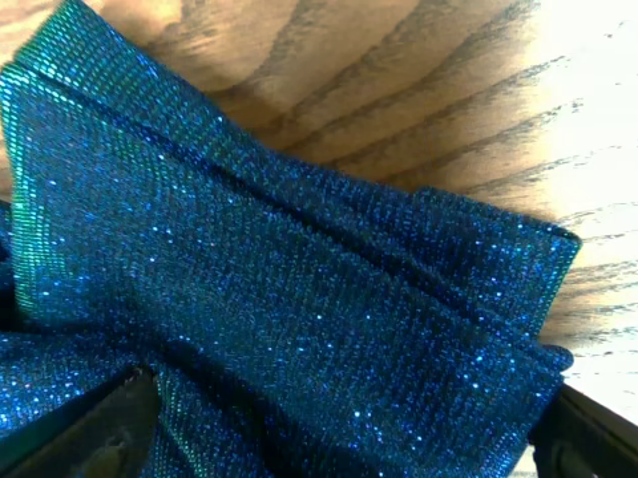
Query: Determine whether the gripper is lined up with the sparkly garment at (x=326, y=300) to a tolerance of 1 centimetre.
Result: nope
